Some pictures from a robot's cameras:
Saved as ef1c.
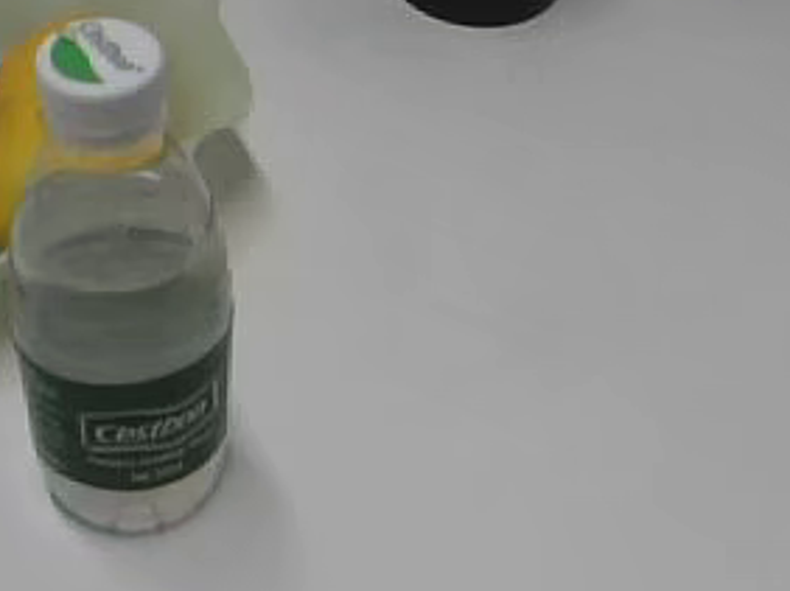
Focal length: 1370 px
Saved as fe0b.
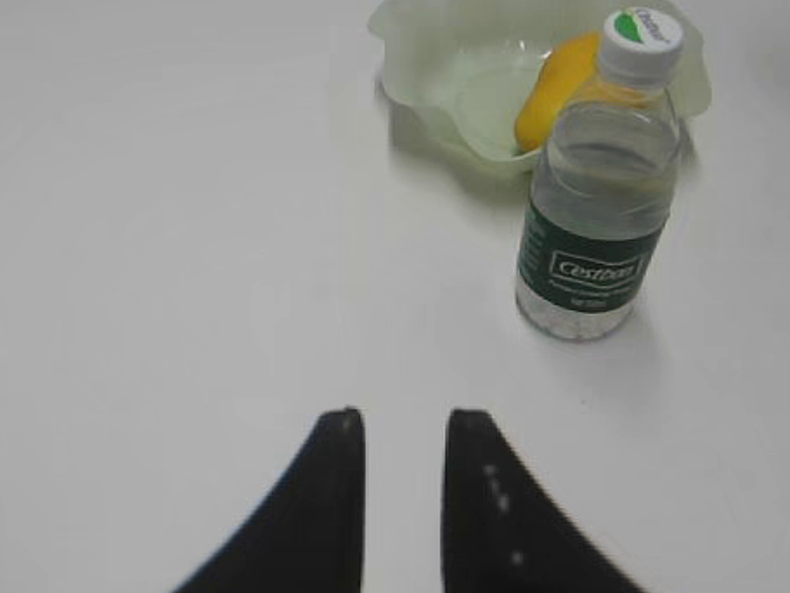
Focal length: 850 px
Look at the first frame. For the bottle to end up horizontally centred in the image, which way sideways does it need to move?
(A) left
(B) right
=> B
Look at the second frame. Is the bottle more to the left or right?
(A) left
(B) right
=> B
